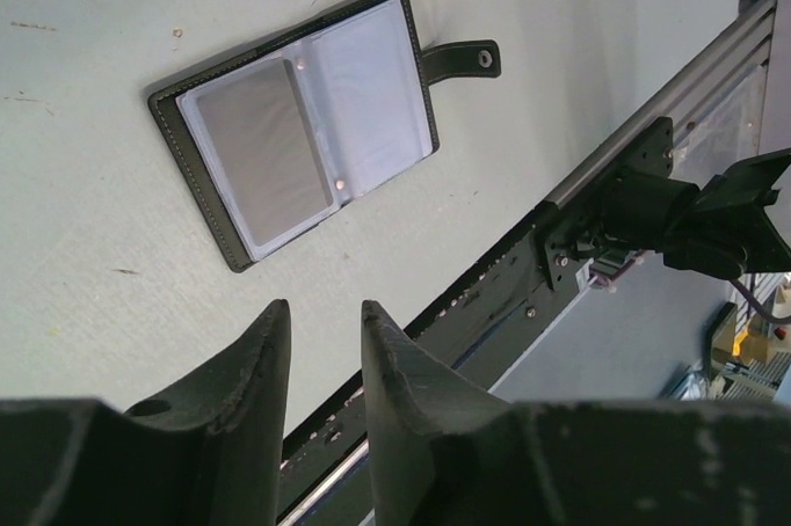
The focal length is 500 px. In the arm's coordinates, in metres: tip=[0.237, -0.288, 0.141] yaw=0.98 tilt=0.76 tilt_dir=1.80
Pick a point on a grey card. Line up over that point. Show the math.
Grey card: pixel (263, 155)
Spot straight below the gripper: (185, 211)
Error right in the picture ≈ 0.040 m
Error up in the picture ≈ 0.025 m
Picture right, in the arm's axes = (cos(yaw), sin(yaw)) = (cos(0.98), sin(0.98)) = (0.557, 0.830)
Picture up, in the arm's axes = (-sin(yaw), cos(yaw)) = (-0.830, 0.557)
Move = error right * picture right + error up * picture up = 0.040 * (0.557, 0.830) + 0.025 * (-0.830, 0.557) = (0.002, 0.047) m
Target = tip + move = (0.237, -0.288) + (0.002, 0.047) = (0.239, -0.241) m
Length of the move = sqrt(0.002^2 + 0.047^2) = 0.047 m
Lined up to begin with (within 0.02 m)? 0.047 >= 0.02, so no
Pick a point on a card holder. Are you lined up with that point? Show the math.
Card holder: pixel (299, 132)
Spot straight below the gripper: (185, 211)
Error right in the picture ≈ 0.061 m
Error up in the picture ≈ 0.036 m
Picture right, in the arm's axes = (cos(yaw), sin(yaw)) = (cos(0.98), sin(0.98)) = (0.557, 0.830)
Picture up, in the arm's axes = (-sin(yaw), cos(yaw)) = (-0.830, 0.557)
Move = error right * picture right + error up * picture up = 0.061 * (0.557, 0.830) + 0.036 * (-0.830, 0.557) = (0.004, 0.071) m
Target = tip + move = (0.237, -0.288) + (0.004, 0.071) = (0.241, -0.217) m
Length of the move = sqrt(0.004^2 + 0.071^2) = 0.071 m
Lined up (within 0.02 m)? 0.071 >= 0.02, so no
